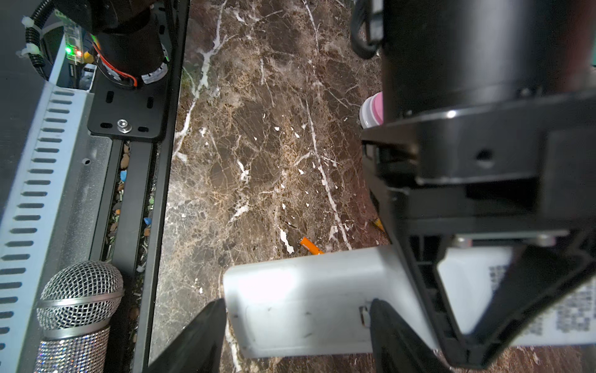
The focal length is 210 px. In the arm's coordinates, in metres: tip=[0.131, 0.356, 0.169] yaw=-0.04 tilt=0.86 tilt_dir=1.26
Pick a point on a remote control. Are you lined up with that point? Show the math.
Remote control: pixel (306, 300)
Spot straight below the gripper: (288, 310)
Offset right in the picture ~ 0.008 m
Offset up in the picture ~ 0.004 m
Picture right, in the arm's axes = (cos(yaw), sin(yaw)) = (cos(-0.04), sin(-0.04)) = (0.999, -0.040)
Picture up, in the arm's axes = (-sin(yaw), cos(yaw)) = (0.040, 0.999)
Move = offset right * picture right + offset up * picture up = 0.008 * (0.999, -0.040) + 0.004 * (0.040, 0.999) = (0.008, 0.004) m
New position = tip + move = (0.131, 0.356) + (0.008, 0.004) = (0.139, 0.360) m
Distance to move = sqrt(0.008**2 + 0.004**2) = 0.009 m
Lined up (within 0.02 m)? 0.009 < 0.02, so yes
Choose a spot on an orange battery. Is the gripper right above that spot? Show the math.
Orange battery: pixel (310, 246)
Spot straight below the gripper: (288, 310)
Offset right in the picture ~ 0.069 m
Offset up in the picture ~ 0.047 m
Picture right, in the arm's axes = (cos(yaw), sin(yaw)) = (cos(-0.04), sin(-0.04)) = (0.999, -0.040)
Picture up, in the arm's axes = (-sin(yaw), cos(yaw)) = (0.040, 0.999)
Move = offset right * picture right + offset up * picture up = 0.069 * (0.999, -0.040) + 0.047 * (0.040, 0.999) = (0.071, 0.044) m
New position = tip + move = (0.131, 0.356) + (0.071, 0.044) = (0.202, 0.400) m
Distance to move = sqrt(0.071**2 + 0.044**2) = 0.084 m
Lined up (within 0.02 m)? 0.084 >= 0.02, so no
